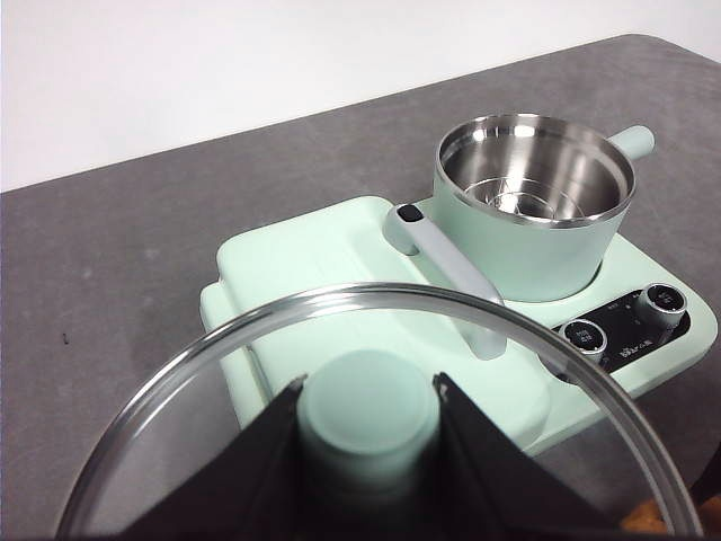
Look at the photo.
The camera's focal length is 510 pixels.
Which of the surface at (326, 268) and the surface at (328, 183) is at the greater distance from the camera? -> surface at (328, 183)
Let me know the depth of the surface at (527, 125). Give it in cm. Just the number. -> 46.5
Verify: the surface at (705, 462) has smaller depth from the camera than the surface at (167, 205). -> Yes
Judging from the image, how far is the surface at (326, 268) from the surface at (527, 125) in cm? Just the number. -> 22.9
Straight-line distance, the surface at (705, 462) to the surface at (167, 205) in cm? Just the number. -> 57.9
Is it more than 30 cm from the camera to the surface at (20, 56)? -> Yes
How far is the surface at (2, 218) away from the surface at (20, 56) in cm? Just the number. -> 17.9
